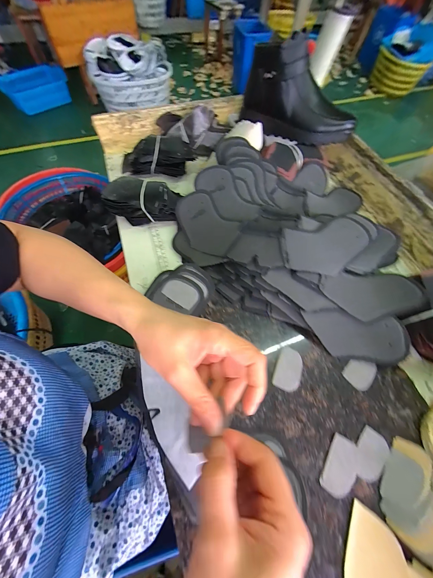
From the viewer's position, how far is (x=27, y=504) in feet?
0.536

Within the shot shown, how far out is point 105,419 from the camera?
1.138ft

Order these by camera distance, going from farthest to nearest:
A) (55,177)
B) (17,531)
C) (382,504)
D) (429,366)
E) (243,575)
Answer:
(55,177), (429,366), (382,504), (17,531), (243,575)

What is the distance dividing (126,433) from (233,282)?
303mm

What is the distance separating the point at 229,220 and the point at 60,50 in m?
2.354

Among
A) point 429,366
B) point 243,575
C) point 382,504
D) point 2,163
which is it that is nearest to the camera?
point 243,575

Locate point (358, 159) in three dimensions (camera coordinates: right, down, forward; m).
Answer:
(0.316, -0.289, 0.492)

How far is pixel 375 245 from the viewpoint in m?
0.376

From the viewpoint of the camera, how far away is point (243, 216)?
0.393m

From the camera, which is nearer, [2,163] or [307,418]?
[307,418]

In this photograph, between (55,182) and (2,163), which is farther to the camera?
(2,163)

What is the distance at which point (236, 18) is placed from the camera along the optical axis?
6.014 feet

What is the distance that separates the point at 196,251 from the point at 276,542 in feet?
1.177

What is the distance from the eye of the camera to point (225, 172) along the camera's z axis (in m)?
0.420

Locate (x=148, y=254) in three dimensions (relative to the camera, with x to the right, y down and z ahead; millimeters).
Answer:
(-133, -67, 435)

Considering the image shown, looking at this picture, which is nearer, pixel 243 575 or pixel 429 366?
pixel 243 575

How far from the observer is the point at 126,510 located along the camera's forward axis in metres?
0.331

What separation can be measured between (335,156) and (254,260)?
0.452 meters

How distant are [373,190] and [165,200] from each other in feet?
1.465

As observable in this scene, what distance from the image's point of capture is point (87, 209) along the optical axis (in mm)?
1059

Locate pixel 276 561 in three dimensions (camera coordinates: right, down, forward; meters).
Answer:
(0.036, 0.162, 0.132)

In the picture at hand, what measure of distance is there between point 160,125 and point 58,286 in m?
0.502

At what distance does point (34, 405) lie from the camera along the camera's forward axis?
19.7 cm
